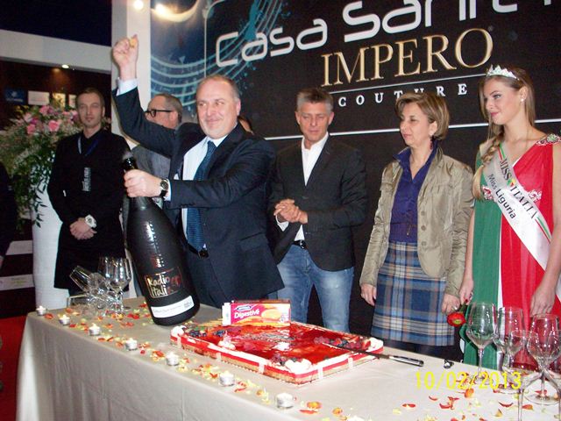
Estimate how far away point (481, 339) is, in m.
1.613
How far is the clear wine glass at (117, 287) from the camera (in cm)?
247.0
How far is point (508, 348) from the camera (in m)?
1.535
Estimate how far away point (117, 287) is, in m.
2.428
